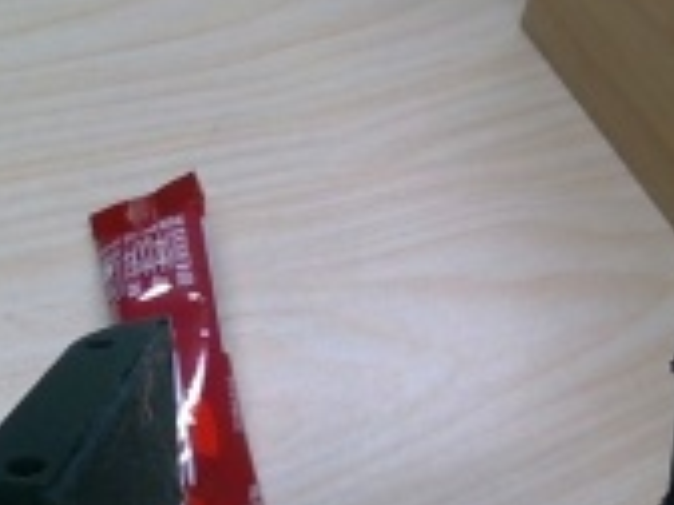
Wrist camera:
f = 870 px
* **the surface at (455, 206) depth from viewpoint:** 0.215 metres
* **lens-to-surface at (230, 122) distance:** 0.226 metres
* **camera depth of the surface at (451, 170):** 0.223 metres
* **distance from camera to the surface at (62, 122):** 0.221 metres
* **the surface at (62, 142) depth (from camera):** 0.217 metres
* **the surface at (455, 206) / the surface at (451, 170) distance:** 0.012 metres
